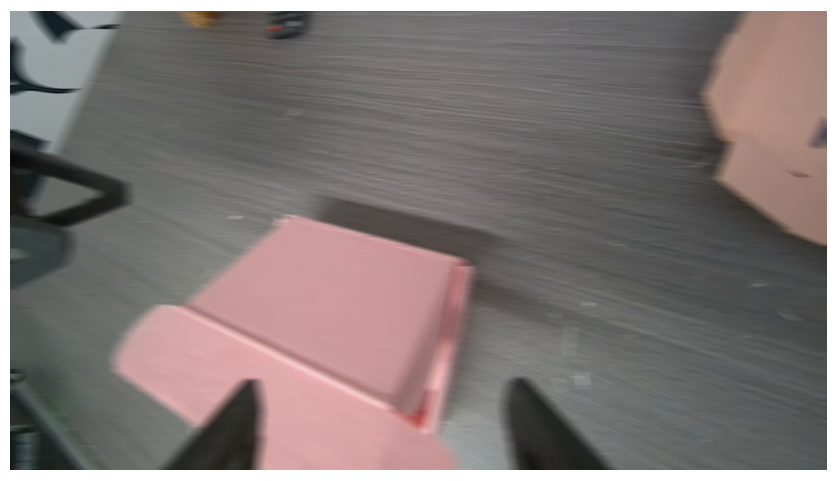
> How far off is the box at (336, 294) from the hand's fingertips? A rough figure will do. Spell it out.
five inches
